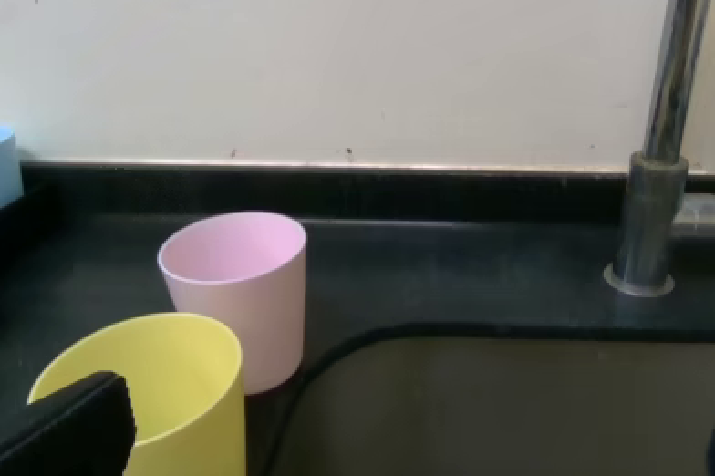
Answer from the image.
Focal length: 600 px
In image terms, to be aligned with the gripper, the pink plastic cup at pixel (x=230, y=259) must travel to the right.
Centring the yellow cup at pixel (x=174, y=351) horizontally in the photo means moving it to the right.
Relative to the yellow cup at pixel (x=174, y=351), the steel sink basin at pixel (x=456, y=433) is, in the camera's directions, 13 centimetres to the right, 6 centimetres down and 7 centimetres forward.
